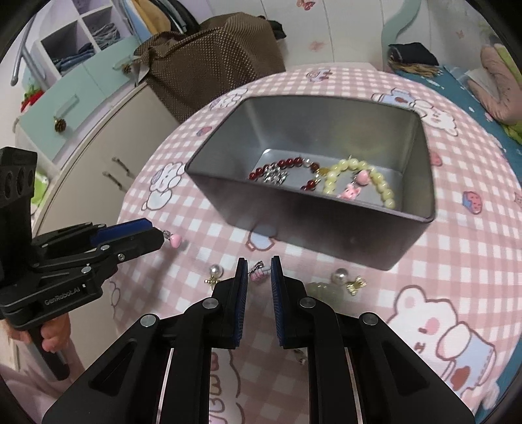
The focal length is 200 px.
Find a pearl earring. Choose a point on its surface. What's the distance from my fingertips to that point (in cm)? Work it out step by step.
Where the fingertips would meet: pixel (258, 272), depth ≈ 12.9 cm
Pearl earring: pixel (214, 272), depth ≈ 15.5 cm
Ahead = object depth - fingertip depth = 15.5 - 12.9 = 2.6 cm
Right of the fingertips ≈ -3.5 cm
Down from the fingertips ≈ 0.8 cm
Total distance = sqrt(ahead^2 + right^2 + down^2) = sqrt(2.6^2 + (-3.5)^2 + 0.8^2) = 4.4 cm
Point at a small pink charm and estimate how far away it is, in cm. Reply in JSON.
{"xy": [258, 272], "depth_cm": 14.4}
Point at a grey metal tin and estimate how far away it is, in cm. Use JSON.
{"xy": [326, 234], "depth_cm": 11.0}
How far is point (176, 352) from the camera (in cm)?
5.1
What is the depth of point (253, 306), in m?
0.13
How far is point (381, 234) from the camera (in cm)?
8.4
